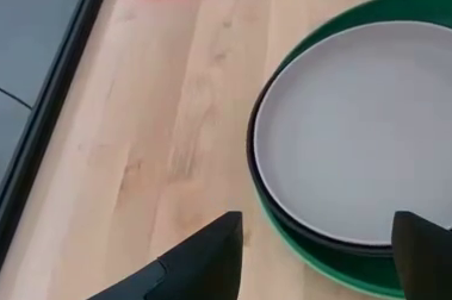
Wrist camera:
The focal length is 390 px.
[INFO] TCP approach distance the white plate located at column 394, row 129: 7 inches
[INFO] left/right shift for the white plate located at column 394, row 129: Right: 3 inches
